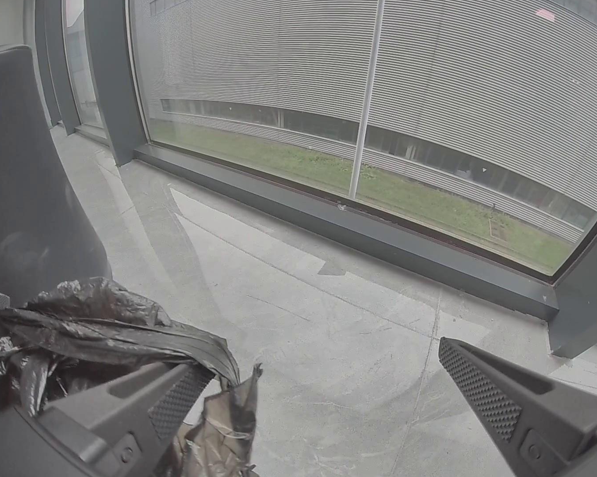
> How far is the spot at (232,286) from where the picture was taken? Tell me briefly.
388mm from the camera.
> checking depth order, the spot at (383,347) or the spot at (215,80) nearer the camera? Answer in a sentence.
The spot at (383,347) is closer.
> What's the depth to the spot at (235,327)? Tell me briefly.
336mm.
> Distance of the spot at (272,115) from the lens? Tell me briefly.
Estimated at 473mm.
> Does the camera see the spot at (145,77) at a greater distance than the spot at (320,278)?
yep
